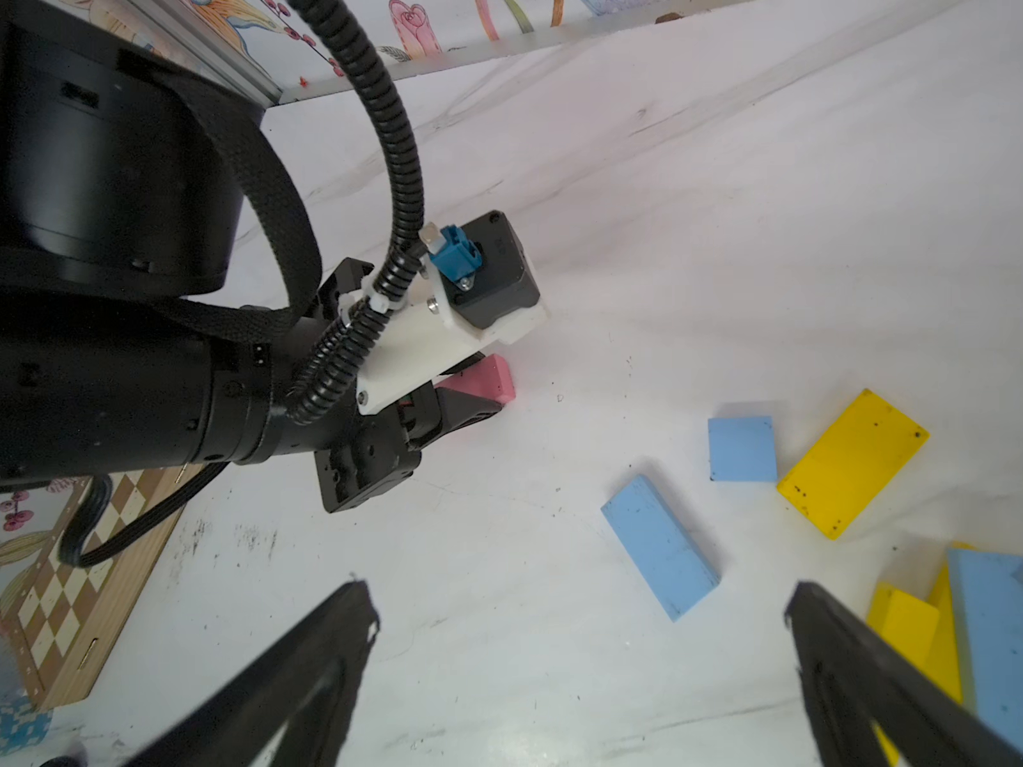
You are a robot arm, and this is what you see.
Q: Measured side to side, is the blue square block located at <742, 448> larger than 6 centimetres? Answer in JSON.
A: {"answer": false}
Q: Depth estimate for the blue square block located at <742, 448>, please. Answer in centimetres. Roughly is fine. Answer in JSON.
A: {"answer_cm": 21}
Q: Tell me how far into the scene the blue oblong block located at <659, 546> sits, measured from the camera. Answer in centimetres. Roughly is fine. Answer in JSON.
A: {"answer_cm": 22}
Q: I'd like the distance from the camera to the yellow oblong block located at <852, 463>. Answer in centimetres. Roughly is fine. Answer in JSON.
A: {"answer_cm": 19}
